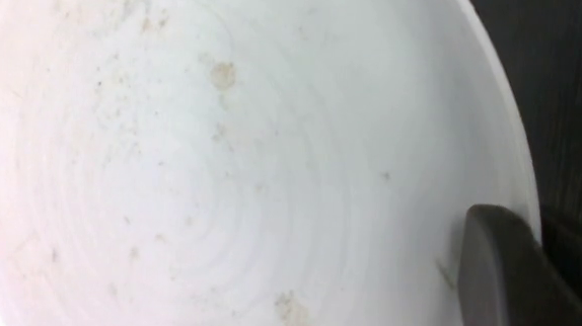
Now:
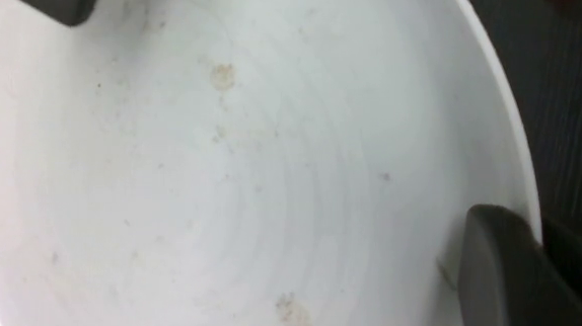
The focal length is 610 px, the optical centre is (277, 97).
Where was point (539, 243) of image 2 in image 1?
on the gripper
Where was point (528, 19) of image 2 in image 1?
out of view
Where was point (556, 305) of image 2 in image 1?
on the gripper
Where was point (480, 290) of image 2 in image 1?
on the gripper
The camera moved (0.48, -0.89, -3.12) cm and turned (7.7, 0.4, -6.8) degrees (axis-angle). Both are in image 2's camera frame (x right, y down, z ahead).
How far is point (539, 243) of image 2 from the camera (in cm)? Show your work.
Match in image 1: it moves with the camera, so can't triangulate
Estimated depth ≈ 9.6 cm
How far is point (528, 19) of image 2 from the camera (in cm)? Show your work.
Match in image 1: out of view, so can't triangulate
Estimated depth ≈ 35.7 cm
